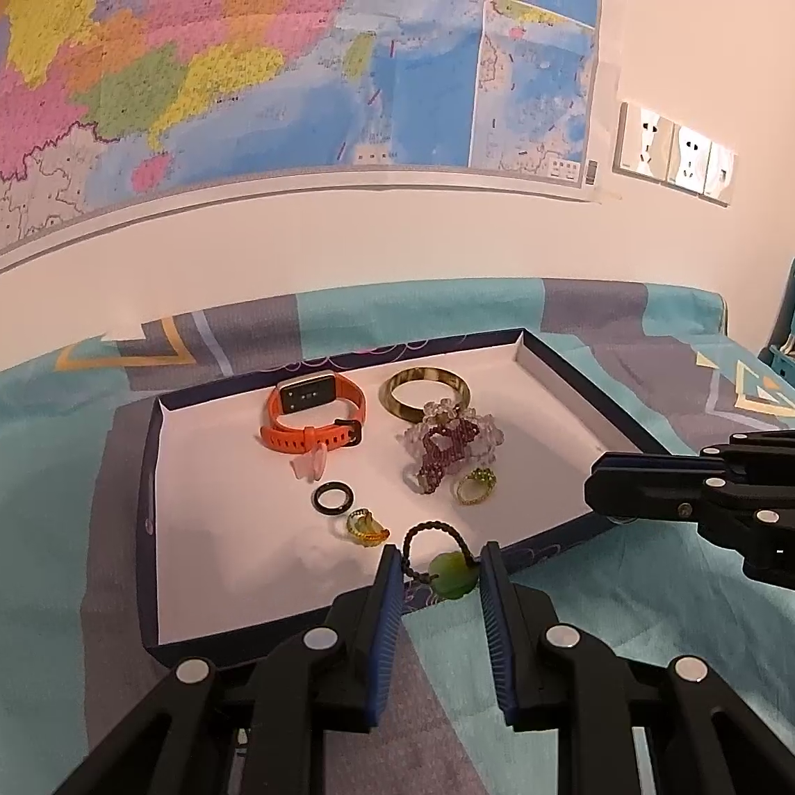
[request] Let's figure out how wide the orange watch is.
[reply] approx. 0.068 meters
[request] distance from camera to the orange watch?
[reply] approx. 0.282 meters
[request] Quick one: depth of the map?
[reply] approx. 0.277 meters
